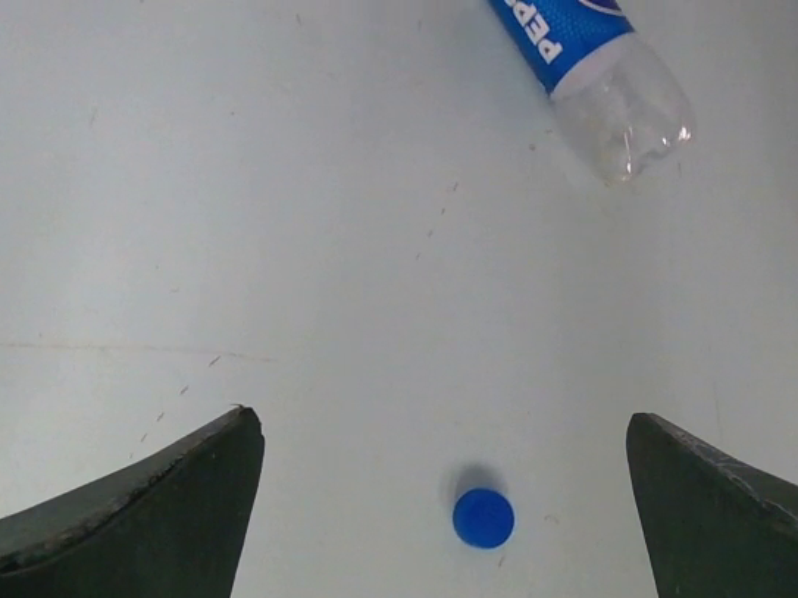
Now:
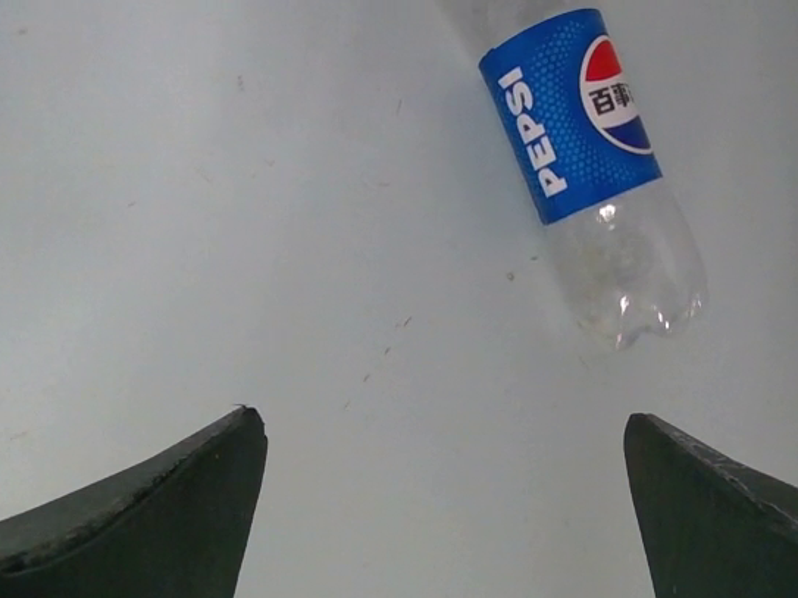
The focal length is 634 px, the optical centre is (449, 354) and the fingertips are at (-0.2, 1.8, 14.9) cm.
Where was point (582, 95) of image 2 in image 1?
out of view
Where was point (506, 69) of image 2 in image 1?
out of view
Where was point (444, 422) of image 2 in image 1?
[498, 264]
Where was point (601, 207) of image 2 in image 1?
[591, 59]
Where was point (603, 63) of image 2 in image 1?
out of view
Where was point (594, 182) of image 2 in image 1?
[582, 39]
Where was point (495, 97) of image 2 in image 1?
[493, 2]
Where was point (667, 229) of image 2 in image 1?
[649, 70]
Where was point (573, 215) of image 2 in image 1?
[570, 71]
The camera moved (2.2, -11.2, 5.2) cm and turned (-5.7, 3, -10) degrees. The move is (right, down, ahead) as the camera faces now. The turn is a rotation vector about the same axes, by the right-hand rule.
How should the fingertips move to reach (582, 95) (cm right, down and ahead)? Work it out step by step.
Match in image 1: out of view, so can't triangulate
Estimated depth ≈ 25.8 cm
Right of the camera = (x − centre x) × depth / focal length = (582 − 449) × 25.8 / 634 = 5.4 cm
Down from the camera = (y − centre y) × depth / focal length = (95 − 354) × 25.8 / 634 = -10.5 cm
Offset = (right, down, depth) − fingertips = (5.4, -10.5, 25.8) − (-0.2, 1.8, 14.9) = (5.6, -12.3, 10.9) cm
Between the fingers? no
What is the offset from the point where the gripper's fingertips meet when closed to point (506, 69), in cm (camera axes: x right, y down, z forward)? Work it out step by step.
Match in image 1: out of view, so can't triangulate
Estimated depth ≈ 26.3 cm
Right of the camera = (x − centre x) × depth / focal length = (506 − 449) × 26.3 / 634 = 2.4 cm
Down from the camera = (y − centre y) × depth / focal length = (69 − 354) × 26.3 / 634 = -11.8 cm
Offset = (right, down, depth) − fingertips = (2.4, -11.8, 26.3) − (-0.2, 1.8, 14.9) = (2.6, -13.6, 11.4) cm
Between the fingers? no
